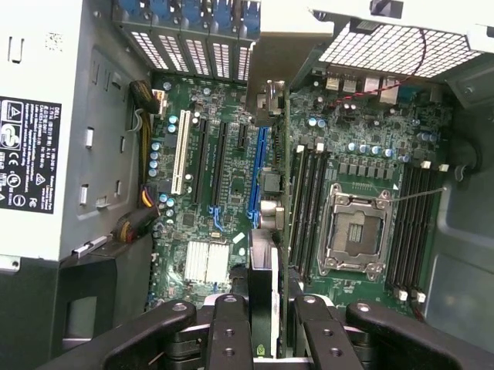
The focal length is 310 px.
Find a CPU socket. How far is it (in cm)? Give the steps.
Pixel: (356, 223)
Edge pixels: (349, 271), (359, 195)
Span in the image = √((359 − 349)² + (271 − 195)²) = 77 px
Physical span ≈ 8.4 cm
Distance from the camera = focal length × physical span ÷ span in the image = 310 × 8.4 ÷ 77 = 33.8 cm
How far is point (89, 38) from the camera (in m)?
0.183
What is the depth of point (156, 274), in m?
0.327
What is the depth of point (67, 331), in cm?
19.2
